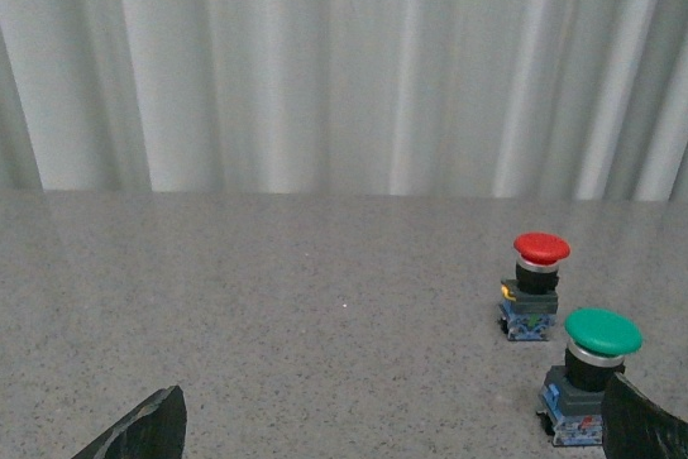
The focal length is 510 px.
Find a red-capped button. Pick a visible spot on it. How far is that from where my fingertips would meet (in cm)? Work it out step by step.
Where the fingertips would meet: at (382, 398), depth ≈ 10.2 cm
Red-capped button: at (539, 247), depth ≈ 35.9 cm
Ahead = object depth - fingertip depth = 35.9 - 10.2 = 25.7 cm
Right of the fingertips ≈ 13.4 cm
Down from the fingertips ≈ -5.3 cm
Straight-line distance = √(ahead² + right² + down²) = √(25.7² + 13.4² + (-5.3)²) = 29.5 cm
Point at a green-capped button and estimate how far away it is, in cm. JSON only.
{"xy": [607, 334], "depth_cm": 26.9}
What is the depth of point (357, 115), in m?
0.66
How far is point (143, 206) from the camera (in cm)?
64.2
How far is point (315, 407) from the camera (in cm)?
32.4
